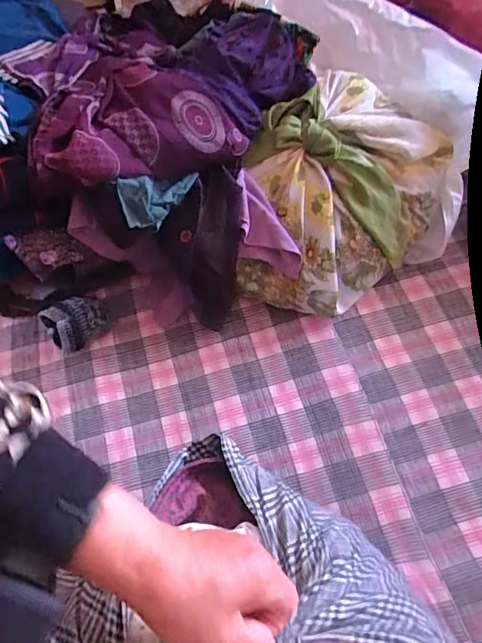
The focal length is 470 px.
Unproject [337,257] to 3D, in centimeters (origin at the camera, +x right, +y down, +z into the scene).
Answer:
(12.8, -8.5, 63.0)

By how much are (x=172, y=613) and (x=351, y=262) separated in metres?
0.482

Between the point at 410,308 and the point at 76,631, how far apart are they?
54.9 centimetres

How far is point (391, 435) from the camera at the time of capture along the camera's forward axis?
23.38 inches

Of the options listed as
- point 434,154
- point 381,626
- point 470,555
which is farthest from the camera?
point 434,154

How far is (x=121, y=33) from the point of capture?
29.22 inches

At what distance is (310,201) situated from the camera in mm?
623

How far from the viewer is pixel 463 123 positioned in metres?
0.674

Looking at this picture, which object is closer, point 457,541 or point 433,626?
point 433,626

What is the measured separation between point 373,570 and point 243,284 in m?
0.379

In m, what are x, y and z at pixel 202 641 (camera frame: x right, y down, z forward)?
(-0.022, 0.178, 0.263)

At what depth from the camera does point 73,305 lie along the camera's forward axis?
64.9 centimetres

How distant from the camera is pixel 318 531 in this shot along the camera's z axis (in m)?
0.427

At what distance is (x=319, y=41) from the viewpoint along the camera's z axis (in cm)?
69.3

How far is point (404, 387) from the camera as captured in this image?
2.026 feet

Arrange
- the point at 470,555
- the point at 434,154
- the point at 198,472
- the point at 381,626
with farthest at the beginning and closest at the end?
the point at 434,154 → the point at 470,555 → the point at 198,472 → the point at 381,626

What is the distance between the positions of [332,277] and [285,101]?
0.265 m

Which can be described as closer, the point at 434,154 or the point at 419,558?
the point at 419,558

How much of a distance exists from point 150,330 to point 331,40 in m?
0.510

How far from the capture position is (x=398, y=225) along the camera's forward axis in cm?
62.9

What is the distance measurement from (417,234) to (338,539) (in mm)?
434

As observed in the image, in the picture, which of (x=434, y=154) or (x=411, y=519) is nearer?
(x=411, y=519)

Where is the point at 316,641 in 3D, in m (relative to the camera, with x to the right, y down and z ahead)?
(0.054, 0.230, 0.340)
